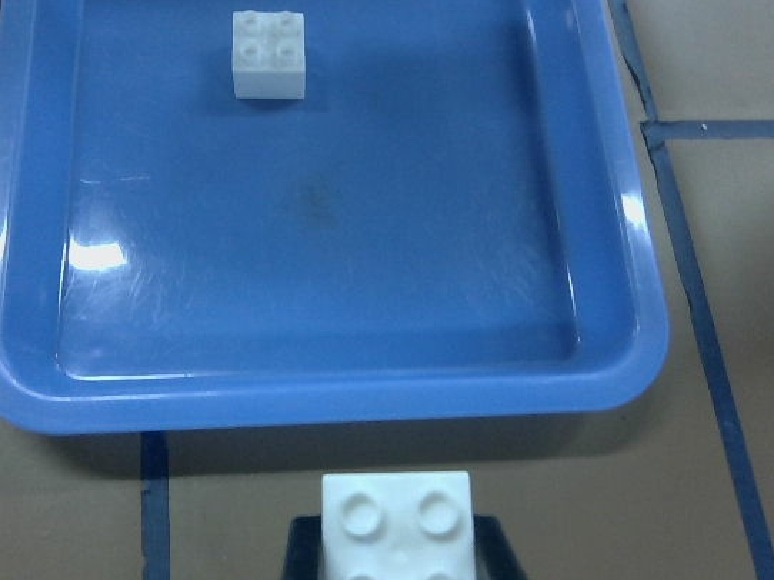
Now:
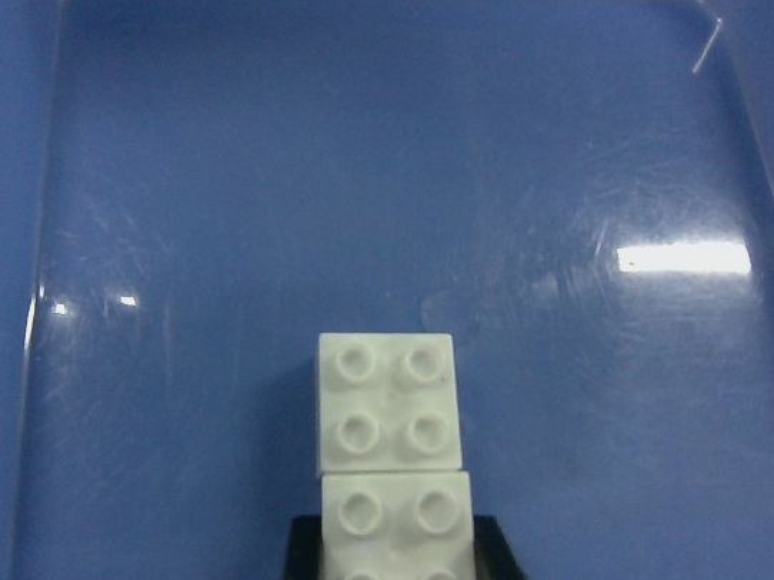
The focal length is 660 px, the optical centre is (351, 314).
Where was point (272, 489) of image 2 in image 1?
[211, 104]
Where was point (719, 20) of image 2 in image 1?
out of view
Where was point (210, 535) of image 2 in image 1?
[178, 122]
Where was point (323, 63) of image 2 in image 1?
out of view
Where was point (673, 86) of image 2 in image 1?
out of view
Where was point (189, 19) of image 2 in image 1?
out of view
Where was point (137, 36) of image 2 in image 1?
out of view
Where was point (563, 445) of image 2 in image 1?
[371, 91]
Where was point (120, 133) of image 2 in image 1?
out of view
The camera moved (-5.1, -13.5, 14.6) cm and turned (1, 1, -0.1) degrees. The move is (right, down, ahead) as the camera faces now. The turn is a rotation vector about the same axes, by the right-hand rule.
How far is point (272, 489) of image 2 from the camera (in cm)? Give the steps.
Same point in image 1: (211, 104)
Lens distortion: small
Corrected for the turn = (211, 104) rotated by (-1, -1, 0.1) degrees = (200, 116)
Shift in y = 116 - 489 = -373 px
Pixels from centre = 116 - 314 = -198 px
Depth = (focal length * move down - pixels from centre * move ahead) / shift = (660 * (-13.5) - (-198) * 14.6) / (-373) = (-8910 - (-2890.8)) / (-373) = -6019.2 / (-373) = 16.1 cm
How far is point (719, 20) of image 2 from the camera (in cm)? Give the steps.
Same point in image 1: out of view, so can't triangulate
Estimated depth ≈ 22.3 cm
